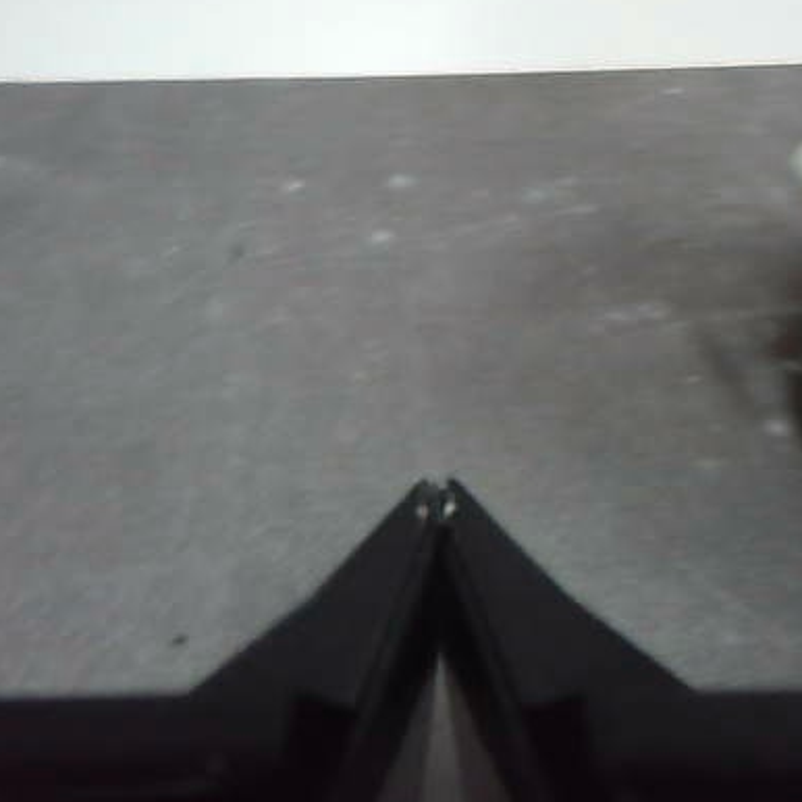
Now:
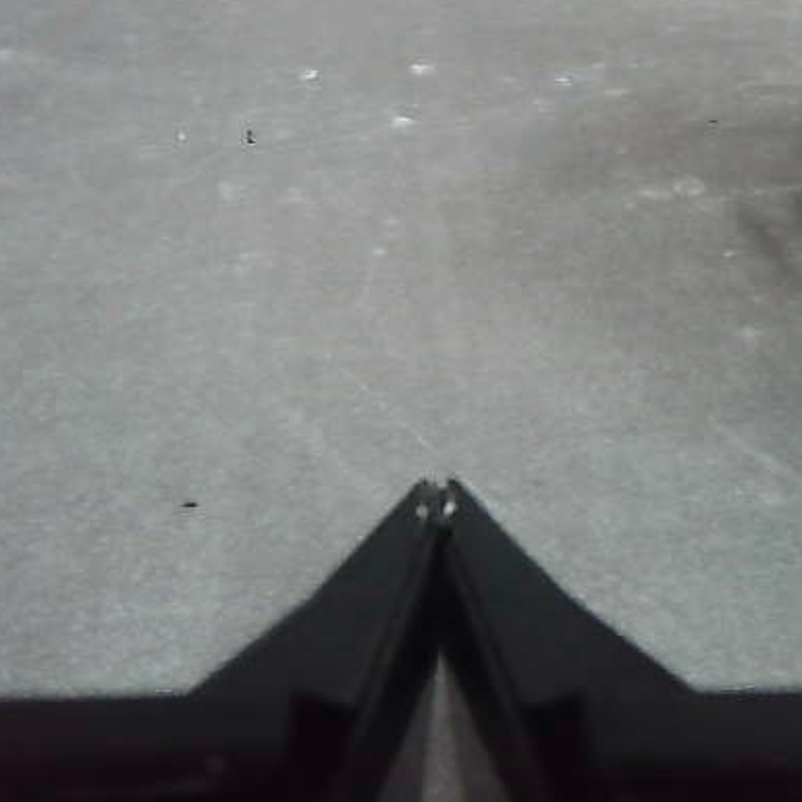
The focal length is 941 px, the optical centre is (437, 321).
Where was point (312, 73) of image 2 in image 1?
[296, 185]
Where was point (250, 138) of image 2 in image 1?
[237, 253]
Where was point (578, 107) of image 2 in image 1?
[550, 224]
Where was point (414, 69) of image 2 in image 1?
[393, 182]
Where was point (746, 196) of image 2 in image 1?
[707, 321]
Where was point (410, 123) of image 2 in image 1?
[390, 239]
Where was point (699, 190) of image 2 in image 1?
[662, 313]
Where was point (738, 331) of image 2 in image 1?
[699, 461]
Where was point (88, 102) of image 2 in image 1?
[81, 214]
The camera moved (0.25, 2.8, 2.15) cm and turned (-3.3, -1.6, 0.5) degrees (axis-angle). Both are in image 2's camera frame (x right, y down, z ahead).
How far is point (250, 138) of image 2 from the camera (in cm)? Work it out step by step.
Match in image 1: (237, 253)
Lens distortion: small
Without the rotation = (237, 253) rotated by (3.3, 1.6, -0.5) degrees = (262, 200)
Parallax in y = 200 - 138 = 62 px
Pixels from centre = 200 - 321 = -121 px
Depth = (focal length * move down - pixels from centre * move ahead) / parallax = (941 * 2.8 - (-121) * 2.15) / 62 = (2634.8 - (-260.15)) / 62 = 2894.95 / 62 = 46.7 cm
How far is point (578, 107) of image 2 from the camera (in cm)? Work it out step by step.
Match in image 1: (550, 224)
Lens distortion: small
Without the rotation = (550, 224) rotated by (3.3, 1.6, -0.5) degrees = (577, 167)
Parallax in y = 167 - 107 = 60 px
Pixels from centre = 167 - 321 = -154 px
Depth = (focal length * move down - pixels from centre * move ahead) / parallax = (941 * 2.8 - (-154) * 2.15) / 60 = (2634.8 - (-331.1)) / 60 = 2965.9 / 60 = 49.4 cm
